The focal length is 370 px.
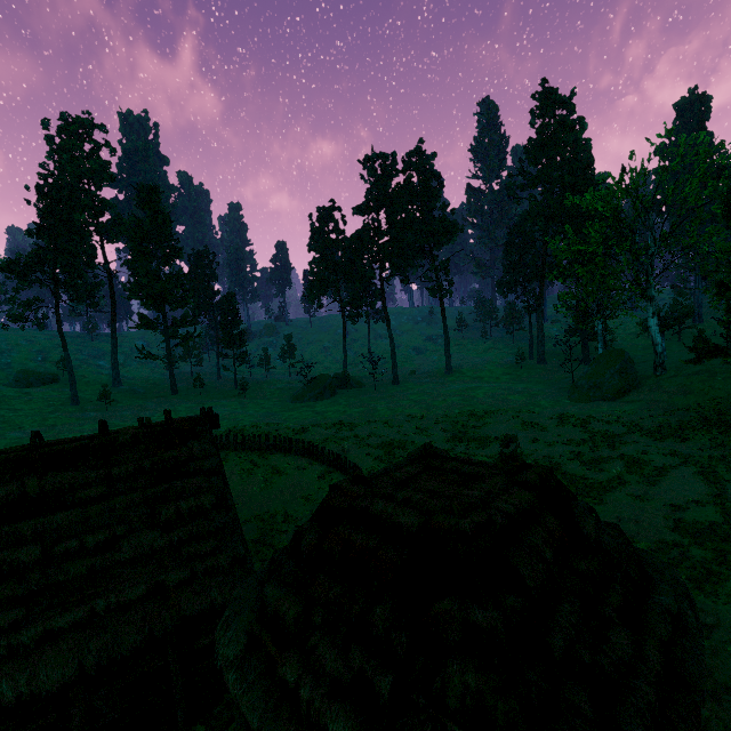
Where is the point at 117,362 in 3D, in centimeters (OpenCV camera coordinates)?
(-4197, -48, 6175)

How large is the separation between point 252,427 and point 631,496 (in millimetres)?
27410

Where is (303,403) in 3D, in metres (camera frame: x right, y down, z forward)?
(-8.55, 5.25, 50.19)

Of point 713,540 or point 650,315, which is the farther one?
point 650,315

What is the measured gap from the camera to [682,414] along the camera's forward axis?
28828 mm

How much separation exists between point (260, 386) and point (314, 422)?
92.8 feet

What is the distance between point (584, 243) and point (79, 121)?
71.2m

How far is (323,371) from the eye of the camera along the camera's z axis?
77.5 meters

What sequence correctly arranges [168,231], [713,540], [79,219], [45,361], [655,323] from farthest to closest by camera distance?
[45,361] > [168,231] > [79,219] > [655,323] > [713,540]

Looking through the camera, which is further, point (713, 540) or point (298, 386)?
point (298, 386)

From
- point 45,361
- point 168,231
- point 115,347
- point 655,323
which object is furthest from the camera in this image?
point 45,361

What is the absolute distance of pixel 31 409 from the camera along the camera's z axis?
4672 cm

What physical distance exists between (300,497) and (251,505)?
3.17 metres

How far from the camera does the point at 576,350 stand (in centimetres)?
6644

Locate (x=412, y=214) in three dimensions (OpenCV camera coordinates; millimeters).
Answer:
(7262, -23188, 56000)

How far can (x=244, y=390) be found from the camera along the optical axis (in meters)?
58.4

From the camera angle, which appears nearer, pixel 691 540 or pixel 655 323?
pixel 691 540

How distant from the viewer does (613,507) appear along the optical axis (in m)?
17.0

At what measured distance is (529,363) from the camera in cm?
6225

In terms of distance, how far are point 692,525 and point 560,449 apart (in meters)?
10.6

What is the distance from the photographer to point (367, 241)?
175 feet

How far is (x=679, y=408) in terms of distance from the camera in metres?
29.8

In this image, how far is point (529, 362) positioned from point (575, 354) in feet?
28.1
